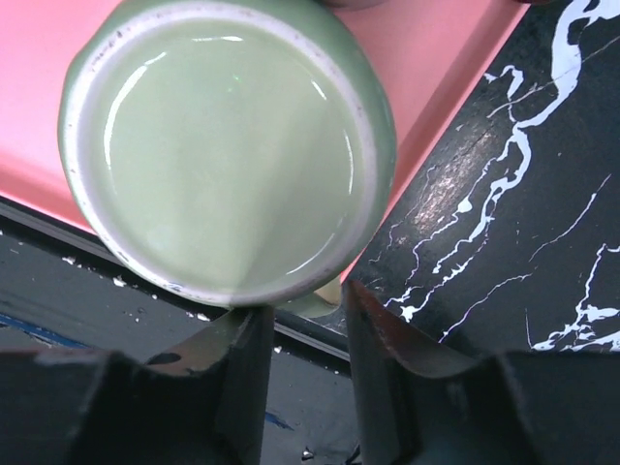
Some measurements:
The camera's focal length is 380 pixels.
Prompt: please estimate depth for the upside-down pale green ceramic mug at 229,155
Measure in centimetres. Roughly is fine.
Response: 8 centimetres or so.

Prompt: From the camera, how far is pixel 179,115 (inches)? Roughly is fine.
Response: Approximately 3 inches.

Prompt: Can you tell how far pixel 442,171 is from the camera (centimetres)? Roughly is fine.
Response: 18 centimetres or so.

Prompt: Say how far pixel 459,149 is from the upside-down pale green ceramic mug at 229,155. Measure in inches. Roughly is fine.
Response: About 5 inches.

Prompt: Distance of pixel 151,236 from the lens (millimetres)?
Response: About 93 millimetres from the camera.

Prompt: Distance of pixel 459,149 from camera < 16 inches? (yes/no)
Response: Yes

